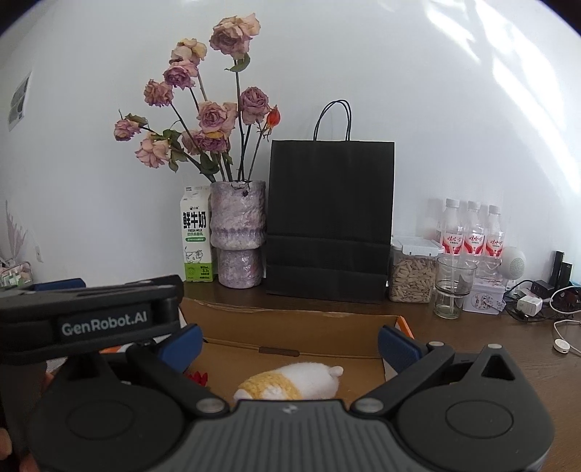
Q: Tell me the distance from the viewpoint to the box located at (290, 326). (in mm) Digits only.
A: 361
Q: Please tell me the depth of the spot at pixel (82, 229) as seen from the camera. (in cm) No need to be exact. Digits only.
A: 83
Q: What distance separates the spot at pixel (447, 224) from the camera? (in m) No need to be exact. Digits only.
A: 0.53
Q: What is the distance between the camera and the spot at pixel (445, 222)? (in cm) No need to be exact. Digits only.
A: 53
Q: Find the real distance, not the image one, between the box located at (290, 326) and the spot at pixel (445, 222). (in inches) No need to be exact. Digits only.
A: 17
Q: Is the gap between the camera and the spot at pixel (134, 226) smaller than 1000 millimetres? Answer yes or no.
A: yes
